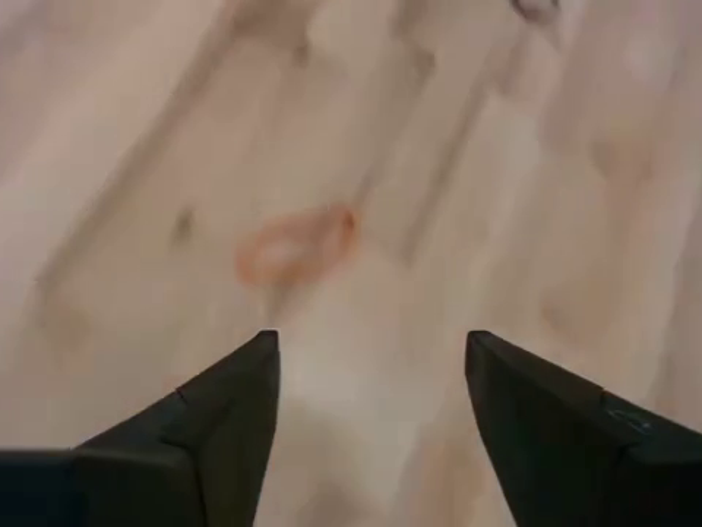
Prompt: distance from camera to the point at (x=591, y=176), in inches? Just the number.
Response: 13.6

Prompt: 20 inches — is the point at (x=288, y=122) closer than that to the camera? Return a boolean.
Response: True

Prompt: From where this photo was taken, how far away is the point at (x=209, y=309), in inches? Just the number.
Response: 10.0

Prompt: quick q: the point at (x=323, y=78) farther from cam than the point at (x=217, y=353)? Return a boolean.
Response: True

Prompt: How far from the camera would you say the point at (x=87, y=88) is, in inches? Just the number.
Response: 10.6

Prompt: How far back from the lens is the point at (x=91, y=101), in inches? Just the number.
Response: 10.5

Prompt: Estimate how far the point at (x=591, y=176) lies from the point at (x=323, y=78) in the physical scene. In inches, please. Just the number.
Response: 8.0

